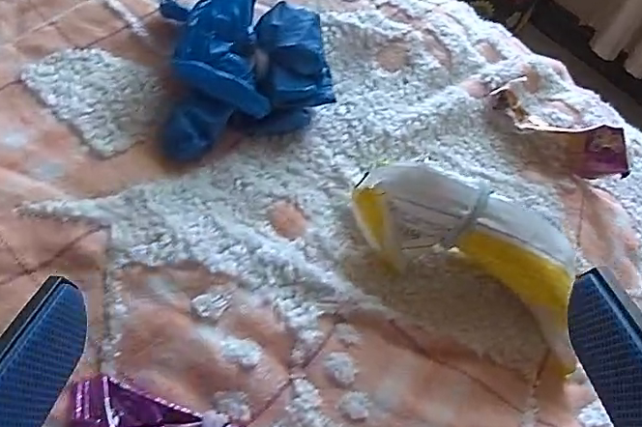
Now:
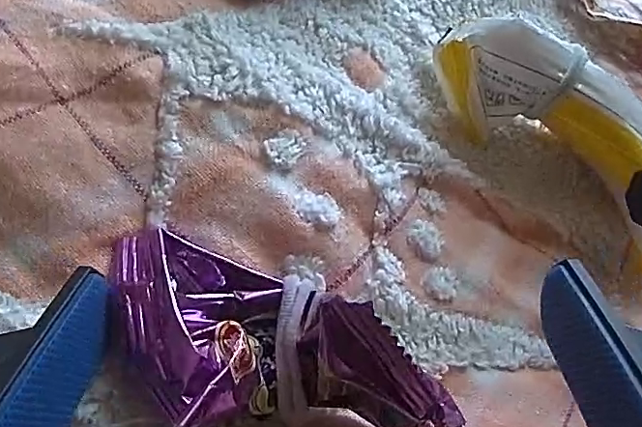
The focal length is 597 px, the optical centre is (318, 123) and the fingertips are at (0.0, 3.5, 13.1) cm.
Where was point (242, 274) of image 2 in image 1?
[171, 411]
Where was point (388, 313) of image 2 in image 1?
out of view
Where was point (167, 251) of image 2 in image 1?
[110, 395]
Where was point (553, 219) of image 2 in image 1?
[467, 338]
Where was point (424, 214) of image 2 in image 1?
[340, 347]
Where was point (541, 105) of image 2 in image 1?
[451, 238]
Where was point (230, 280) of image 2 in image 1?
[163, 415]
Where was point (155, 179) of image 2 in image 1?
[104, 335]
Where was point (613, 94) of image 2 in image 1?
[518, 220]
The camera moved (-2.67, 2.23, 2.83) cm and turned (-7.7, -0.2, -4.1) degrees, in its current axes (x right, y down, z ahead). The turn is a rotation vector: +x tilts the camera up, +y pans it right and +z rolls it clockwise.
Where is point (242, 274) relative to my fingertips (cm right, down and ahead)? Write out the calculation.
Match in image 1: (171, 411)
Lens distortion: too large to triangulate
Estimated depth ≈ 11.6 cm
Right of the camera = (x - centre x) · depth / focal length = (242 - 318) · 11.6 / 597 = -1.5 cm
Down from the camera = (y - centre y) · depth / focal length = (274 - 123) · 11.6 / 597 = 2.9 cm
Offset = (right, down, depth) - fingertips = (-1.5, 2.9, 11.6) - (0.0, 3.5, 13.1) = (-1.5, -0.6, -1.5) cm
Between the fingers? yes
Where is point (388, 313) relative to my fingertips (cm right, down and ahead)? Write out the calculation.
Match in image 1: out of view, so can't triangulate
Estimated depth ≈ 14.3 cm
Right of the camera ≈ 1.7 cm
Down from the camera ≈ 4.8 cm
Offset = (right, down, depth) - fingertips = (1.7, 4.8, 14.3) - (0.0, 3.5, 13.1) = (1.7, 1.3, 1.2) cm
Between the fingers? maybe
